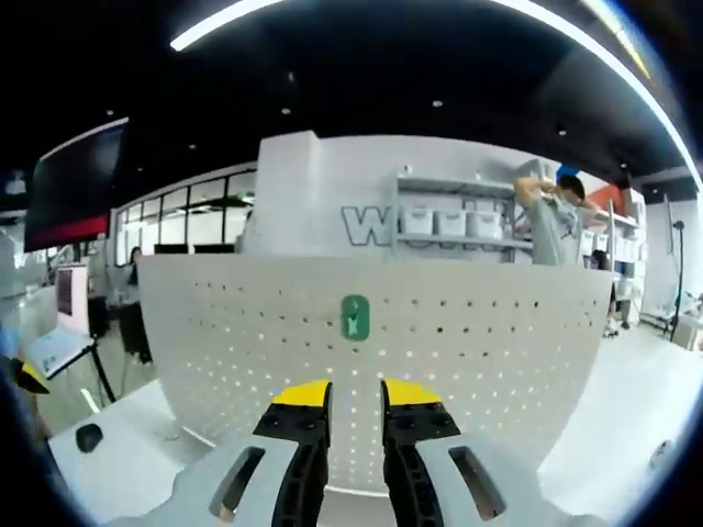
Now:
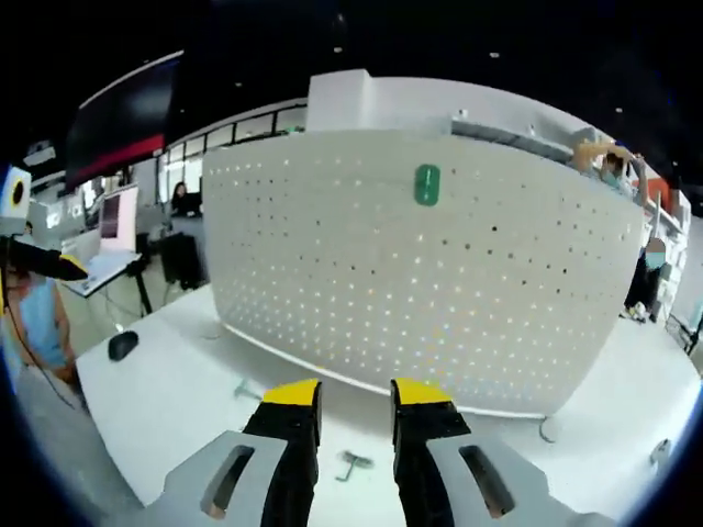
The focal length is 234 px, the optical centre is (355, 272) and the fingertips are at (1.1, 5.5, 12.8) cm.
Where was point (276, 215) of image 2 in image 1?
[215, 340]
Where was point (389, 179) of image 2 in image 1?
[318, 313]
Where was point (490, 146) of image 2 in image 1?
[421, 264]
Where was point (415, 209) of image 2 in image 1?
[346, 343]
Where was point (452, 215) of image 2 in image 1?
[386, 348]
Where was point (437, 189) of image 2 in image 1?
[367, 324]
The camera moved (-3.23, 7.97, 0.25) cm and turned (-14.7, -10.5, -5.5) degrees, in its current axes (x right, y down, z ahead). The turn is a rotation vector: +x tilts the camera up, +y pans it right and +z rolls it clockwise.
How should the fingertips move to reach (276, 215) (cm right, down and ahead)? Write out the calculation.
Same point in image 1: (215, 340)
Lens distortion: too large to triangulate
Depth ≈ 30.4 cm
Right of the camera ≈ -11.0 cm
Down from the camera ≈ -7.9 cm
From the fingertips = (right, down, depth) - fingertips = (-11.0, -7.9, 30.4) - (1.1, 5.5, 12.8) = (-12.1, -13.4, 17.6) cm
If I closed now, would that point be between the fingertips? no
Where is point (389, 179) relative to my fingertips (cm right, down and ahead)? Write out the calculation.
Same point in image 1: (318, 313)
Lens distortion: too large to triangulate
Depth ≈ 23.4 cm
Right of the camera ≈ 3.6 cm
Down from the camera ≈ -10.0 cm
From the fingertips = (right, down, depth) - fingertips = (3.6, -10.0, 23.4) - (1.1, 5.5, 12.8) = (2.5, -15.5, 10.6) cm
If I closed now, would that point be between the fingertips? no
